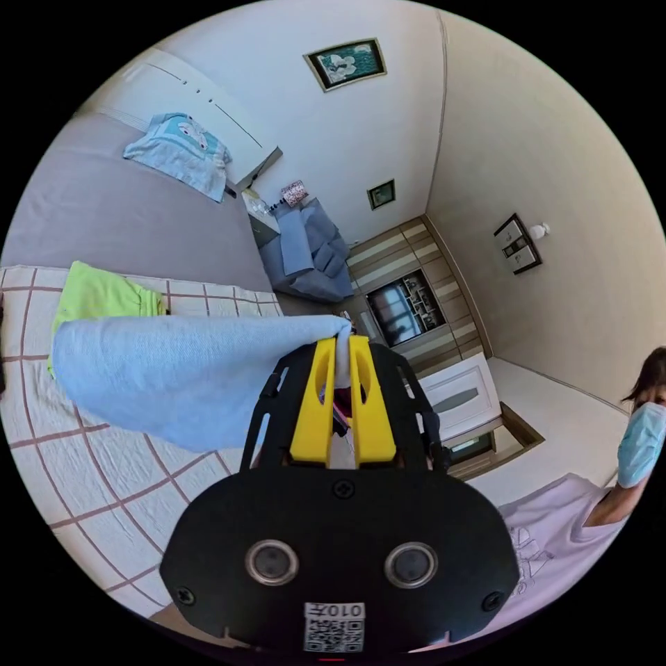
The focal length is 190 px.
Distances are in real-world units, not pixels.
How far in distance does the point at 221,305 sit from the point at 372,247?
3691 millimetres

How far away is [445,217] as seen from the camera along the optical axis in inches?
110.80

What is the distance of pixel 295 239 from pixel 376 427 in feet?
7.012

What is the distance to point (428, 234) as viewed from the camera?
3479 mm

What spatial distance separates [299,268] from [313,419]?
1979mm

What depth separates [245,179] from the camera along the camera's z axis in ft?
4.336

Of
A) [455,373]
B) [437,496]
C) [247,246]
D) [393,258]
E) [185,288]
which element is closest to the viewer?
[437,496]

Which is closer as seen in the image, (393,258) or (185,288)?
(185,288)

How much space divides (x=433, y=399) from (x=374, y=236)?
3.246m

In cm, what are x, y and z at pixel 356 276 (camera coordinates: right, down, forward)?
(47.3, -116.2, 389.9)

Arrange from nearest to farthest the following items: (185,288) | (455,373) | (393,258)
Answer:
(185,288) → (455,373) → (393,258)

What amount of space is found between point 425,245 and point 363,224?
1.397m

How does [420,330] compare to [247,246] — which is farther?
[420,330]

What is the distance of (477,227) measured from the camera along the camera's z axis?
2142 mm

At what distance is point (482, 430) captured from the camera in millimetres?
1860

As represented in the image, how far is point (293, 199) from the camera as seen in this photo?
1.752 meters

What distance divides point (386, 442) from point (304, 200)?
2.518 meters

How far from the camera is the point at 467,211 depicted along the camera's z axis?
216.3 centimetres

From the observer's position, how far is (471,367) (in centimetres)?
198.8

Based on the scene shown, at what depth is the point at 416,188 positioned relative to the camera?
101.45 inches

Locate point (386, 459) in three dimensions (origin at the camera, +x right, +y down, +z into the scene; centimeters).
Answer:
(1.9, 4.4, 5.8)

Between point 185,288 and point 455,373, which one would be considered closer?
point 185,288

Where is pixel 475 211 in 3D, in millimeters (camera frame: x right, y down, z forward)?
(1988, -1727, 1980)
